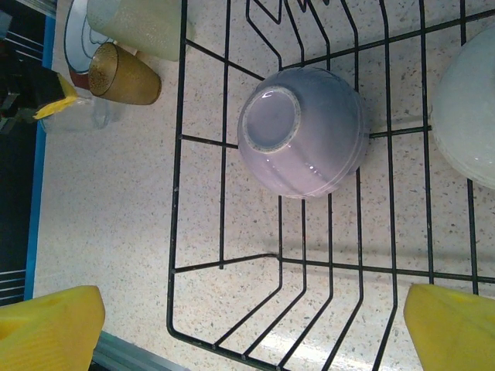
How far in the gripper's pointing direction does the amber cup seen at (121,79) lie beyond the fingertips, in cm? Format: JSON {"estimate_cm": 34.0}
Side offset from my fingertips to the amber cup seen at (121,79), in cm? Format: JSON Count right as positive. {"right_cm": -16.7}
